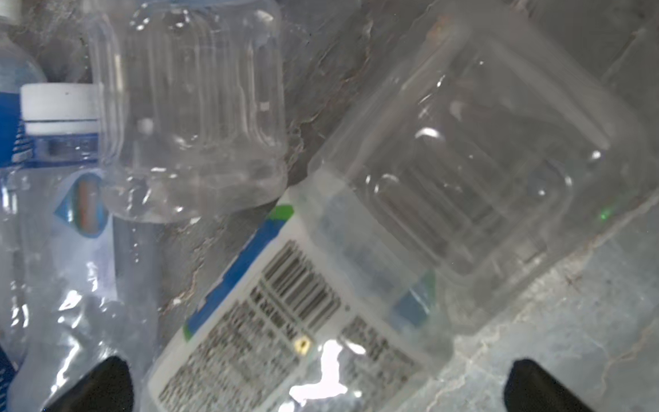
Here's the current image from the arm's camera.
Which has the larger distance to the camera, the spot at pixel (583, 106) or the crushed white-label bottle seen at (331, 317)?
the spot at pixel (583, 106)
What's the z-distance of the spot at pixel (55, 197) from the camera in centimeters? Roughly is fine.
about 14 cm
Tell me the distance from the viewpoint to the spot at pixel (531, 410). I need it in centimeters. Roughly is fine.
about 9 cm
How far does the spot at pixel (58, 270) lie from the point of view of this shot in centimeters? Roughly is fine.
about 14 cm
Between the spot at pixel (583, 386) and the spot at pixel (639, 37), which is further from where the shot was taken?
the spot at pixel (583, 386)
